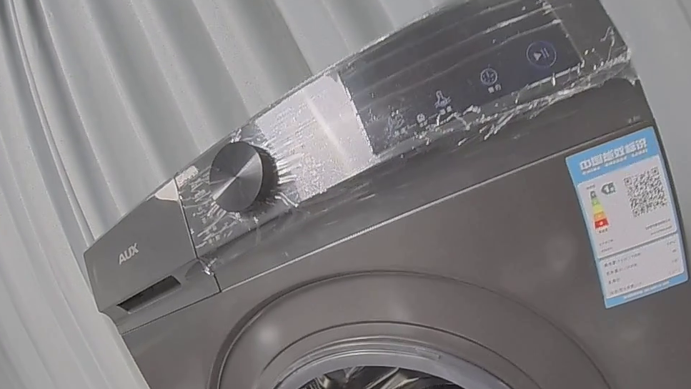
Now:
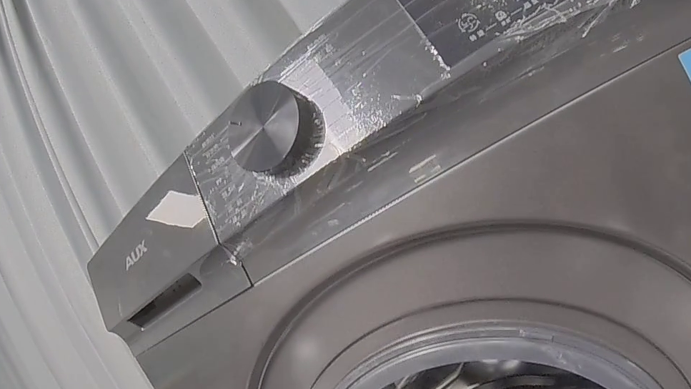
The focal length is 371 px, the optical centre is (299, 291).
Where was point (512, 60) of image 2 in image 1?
[425, 154]
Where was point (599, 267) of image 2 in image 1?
[480, 310]
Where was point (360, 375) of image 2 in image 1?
[299, 367]
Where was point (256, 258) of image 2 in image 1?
[224, 271]
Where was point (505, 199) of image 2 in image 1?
[410, 254]
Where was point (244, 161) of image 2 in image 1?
[220, 202]
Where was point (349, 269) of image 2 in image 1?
[295, 288]
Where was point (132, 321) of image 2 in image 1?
[121, 306]
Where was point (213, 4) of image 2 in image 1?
[213, 1]
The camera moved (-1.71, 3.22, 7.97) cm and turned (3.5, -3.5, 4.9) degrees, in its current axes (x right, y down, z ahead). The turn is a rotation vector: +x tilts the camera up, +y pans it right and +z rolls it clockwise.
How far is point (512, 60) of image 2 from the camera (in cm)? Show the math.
Match in image 1: (425, 154)
Lens distortion: too large to triangulate
Estimated depth ≈ 15.7 cm
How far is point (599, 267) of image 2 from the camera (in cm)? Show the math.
Match in image 1: (480, 310)
Lens distortion: too large to triangulate
Estimated depth ≈ 18.0 cm
